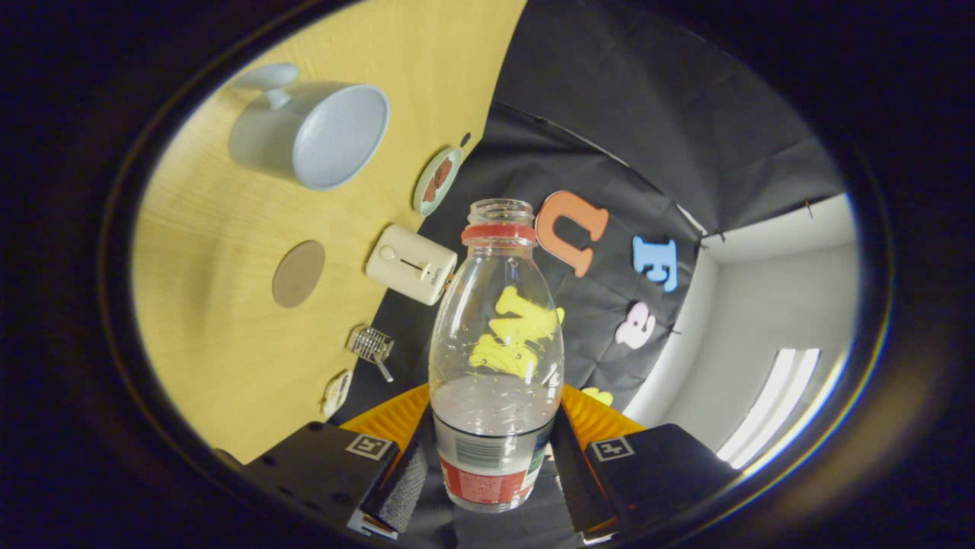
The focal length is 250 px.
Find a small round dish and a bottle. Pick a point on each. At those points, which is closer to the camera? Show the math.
Small round dish: at (448, 161), depth ~ 52.3 cm
Bottle: at (496, 341), depth ~ 9.1 cm
Depths: 9.1 < 52.3
Answer: bottle
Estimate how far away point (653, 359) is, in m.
1.170
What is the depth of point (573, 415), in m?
0.093
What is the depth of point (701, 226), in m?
1.087
